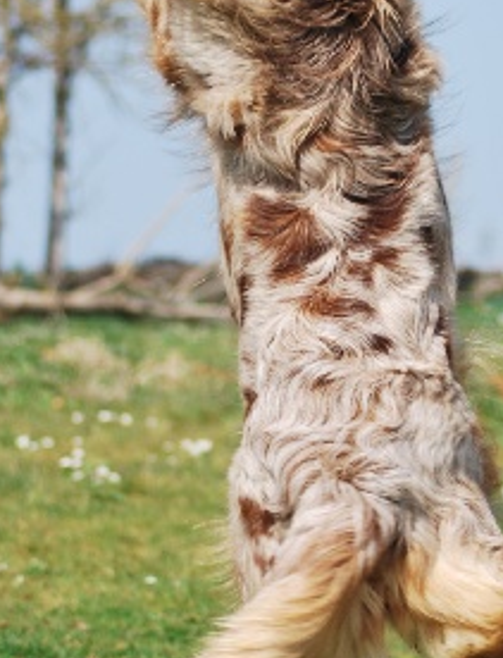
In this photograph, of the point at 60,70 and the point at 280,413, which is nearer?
the point at 280,413

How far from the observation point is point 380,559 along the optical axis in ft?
14.5

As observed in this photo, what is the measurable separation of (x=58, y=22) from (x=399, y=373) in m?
22.0

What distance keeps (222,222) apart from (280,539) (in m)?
0.91

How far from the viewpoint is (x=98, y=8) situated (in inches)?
1021

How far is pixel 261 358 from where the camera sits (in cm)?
466

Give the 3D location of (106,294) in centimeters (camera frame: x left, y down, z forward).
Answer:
(178, -43, 2240)

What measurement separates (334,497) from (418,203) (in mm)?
835

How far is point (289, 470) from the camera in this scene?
453 cm

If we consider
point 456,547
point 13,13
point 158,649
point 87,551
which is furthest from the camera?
point 13,13

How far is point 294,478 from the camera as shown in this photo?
178 inches

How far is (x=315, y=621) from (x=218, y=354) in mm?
13379

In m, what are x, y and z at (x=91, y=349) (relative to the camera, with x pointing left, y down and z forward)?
(1.47, 0.19, 16.84)

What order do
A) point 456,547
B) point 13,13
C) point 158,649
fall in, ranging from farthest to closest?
point 13,13, point 158,649, point 456,547

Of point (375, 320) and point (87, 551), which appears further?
point (87, 551)

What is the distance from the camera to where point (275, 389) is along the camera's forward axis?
181 inches

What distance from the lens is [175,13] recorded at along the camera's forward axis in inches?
192

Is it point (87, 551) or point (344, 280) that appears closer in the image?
point (344, 280)

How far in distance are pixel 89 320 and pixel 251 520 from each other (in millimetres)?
17469

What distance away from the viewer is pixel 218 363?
16.8 metres

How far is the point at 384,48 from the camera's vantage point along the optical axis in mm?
4807

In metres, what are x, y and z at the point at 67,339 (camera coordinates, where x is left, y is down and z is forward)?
(1.79, 0.10, 17.89)

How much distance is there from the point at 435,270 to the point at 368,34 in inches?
25.7
